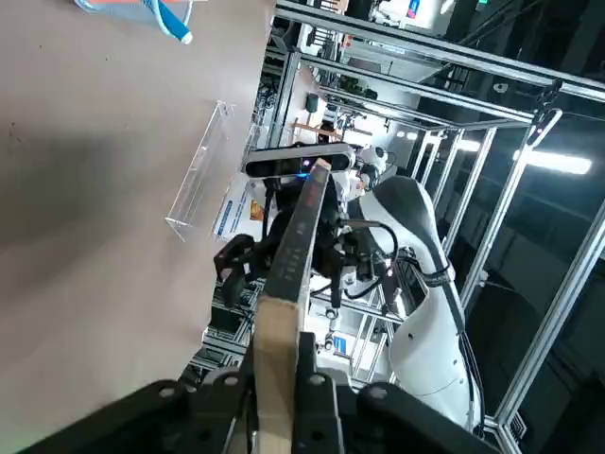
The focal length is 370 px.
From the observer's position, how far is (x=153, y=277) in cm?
78.1

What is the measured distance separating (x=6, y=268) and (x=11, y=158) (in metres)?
0.12

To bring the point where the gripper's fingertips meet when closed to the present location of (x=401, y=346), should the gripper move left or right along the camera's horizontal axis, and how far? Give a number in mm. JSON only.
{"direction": "right", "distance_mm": 167}

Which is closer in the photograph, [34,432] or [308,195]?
[308,195]

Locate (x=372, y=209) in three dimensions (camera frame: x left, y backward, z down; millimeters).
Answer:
(-106, -568, -35)

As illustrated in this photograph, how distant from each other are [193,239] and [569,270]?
1.16 metres

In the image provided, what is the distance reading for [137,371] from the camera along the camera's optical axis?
83.6cm

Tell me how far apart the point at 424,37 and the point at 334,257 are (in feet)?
2.94

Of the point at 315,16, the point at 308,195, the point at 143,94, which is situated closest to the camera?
the point at 308,195

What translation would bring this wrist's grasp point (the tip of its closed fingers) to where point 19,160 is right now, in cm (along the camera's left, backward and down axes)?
(28.3, -21.6, -12.4)

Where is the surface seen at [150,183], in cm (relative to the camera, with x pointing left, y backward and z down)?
(27.6, -65.7, -8.9)

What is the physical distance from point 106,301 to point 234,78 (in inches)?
24.34

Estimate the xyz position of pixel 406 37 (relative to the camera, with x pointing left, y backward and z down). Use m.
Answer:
(-0.284, -1.014, -0.543)

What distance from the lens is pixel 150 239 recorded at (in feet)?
2.37

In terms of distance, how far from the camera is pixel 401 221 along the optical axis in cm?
55.4

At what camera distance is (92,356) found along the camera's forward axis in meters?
0.62

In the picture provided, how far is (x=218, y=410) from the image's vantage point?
9.2cm

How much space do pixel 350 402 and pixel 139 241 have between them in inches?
25.69

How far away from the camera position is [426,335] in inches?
22.70

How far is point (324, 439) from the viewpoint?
0.08 m

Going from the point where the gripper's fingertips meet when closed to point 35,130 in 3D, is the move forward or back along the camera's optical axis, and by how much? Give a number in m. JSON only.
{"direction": "forward", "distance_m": 0.225}

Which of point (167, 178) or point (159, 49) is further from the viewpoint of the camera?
point (167, 178)

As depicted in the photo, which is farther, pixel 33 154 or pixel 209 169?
pixel 209 169

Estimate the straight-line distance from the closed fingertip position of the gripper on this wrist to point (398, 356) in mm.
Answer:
493

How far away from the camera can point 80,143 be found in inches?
17.80

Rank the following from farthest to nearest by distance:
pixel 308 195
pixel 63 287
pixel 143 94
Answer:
1. pixel 143 94
2. pixel 63 287
3. pixel 308 195

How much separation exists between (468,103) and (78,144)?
159.1cm
